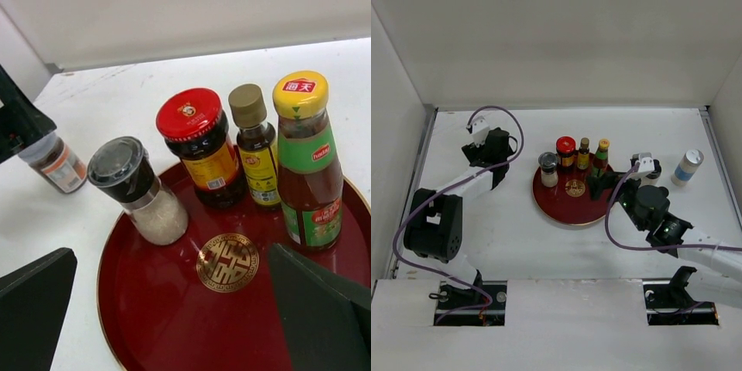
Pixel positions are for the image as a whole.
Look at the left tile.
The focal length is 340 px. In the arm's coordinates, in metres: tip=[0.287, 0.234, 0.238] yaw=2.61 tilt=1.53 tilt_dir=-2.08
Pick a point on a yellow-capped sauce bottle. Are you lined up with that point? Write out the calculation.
Yellow-capped sauce bottle: at (308, 163)
Where the gripper would land if lowered vertically: (264, 362)
Gap right in the image ≈ 0.073 m
Gap up in the image ≈ 0.095 m
Image right, in the arm's axes = (cos(yaw), sin(yaw)) = (cos(2.61), sin(2.61)) = (-0.862, 0.507)
Image up, in the arm's axes = (-sin(yaw), cos(yaw)) = (-0.507, -0.862)
Move = gap right × image right + gap up × image up = 0.073 × (-0.862, 0.507) + 0.095 × (-0.507, -0.862) = (-0.111, -0.045) m
Target = tip + move = (0.287, 0.234) + (-0.111, -0.045) = (0.176, 0.189) m
Length of the move = √((-0.111)² + (-0.045)²) = 0.120 m
Lined up (within 0.02 m)? 0.120 ≥ 0.02, so no
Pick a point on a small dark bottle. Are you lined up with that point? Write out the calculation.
Small dark bottle: at (256, 144)
Where the gripper would land if lowered vertically: (264, 362)
Gap right in the image ≈ 0.039 m (measured parallel to the ground, though from here the point appears left of the landing spot)
Gap up in the image ≈ 0.157 m
Image right, in the arm's axes = (cos(yaw), sin(yaw)) = (cos(2.61), sin(2.61)) = (-0.862, 0.507)
Image up, in the arm's axes = (-sin(yaw), cos(yaw)) = (-0.507, -0.862)
Move = gap right × image right + gap up × image up = 0.039 × (-0.862, 0.507) + 0.157 × (-0.507, -0.862) = (-0.113, -0.116) m
Target = tip + move = (0.287, 0.234) + (-0.113, -0.116) = (0.174, 0.118) m
Length of the move = √((-0.113)² + (-0.116)²) = 0.162 m
Lined up (within 0.02 m)? 0.162 ≥ 0.02, so no
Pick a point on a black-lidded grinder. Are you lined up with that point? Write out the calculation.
Black-lidded grinder: at (137, 191)
Where the gripper would land if lowered vertically: (264, 362)
Gap right in the image ≈ -0.082 m
Gap up in the image ≈ 0.141 m
Image right, in the arm's axes = (cos(yaw), sin(yaw)) = (cos(2.61), sin(2.61)) = (-0.862, 0.507)
Image up, in the arm's axes = (-sin(yaw), cos(yaw)) = (-0.507, -0.862)
Move = gap right × image right + gap up × image up = -0.082 × (-0.862, 0.507) + 0.141 × (-0.507, -0.862) = (-0.001, -0.163) m
Target = tip + move = (0.287, 0.234) + (-0.001, -0.163) = (0.286, 0.071) m
Length of the move = √((-0.001)² + (-0.163)²) = 0.163 m
Lined up (within 0.02 m)? 0.163 ≥ 0.02, so no
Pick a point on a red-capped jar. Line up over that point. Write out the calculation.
Red-capped jar: at (198, 146)
Where the gripper would land if lowered vertically: (264, 362)
Gap right in the image ≈ -0.013 m
Gap up in the image ≈ 0.166 m
Image right, in the arm's axes = (cos(yaw), sin(yaw)) = (cos(2.61), sin(2.61)) = (-0.862, 0.507)
Image up, in the arm's axes = (-sin(yaw), cos(yaw)) = (-0.507, -0.862)
Move = gap right × image right + gap up × image up = -0.013 × (-0.862, 0.507) + 0.166 × (-0.507, -0.862) = (-0.073, -0.150) m
Target = tip + move = (0.287, 0.234) + (-0.073, -0.150) = (0.214, 0.084) m
Length of the move = √((-0.073)² + (-0.150)²) = 0.167 m
Already lined up (within 0.02 m)? 0.167 ≥ 0.02, so no
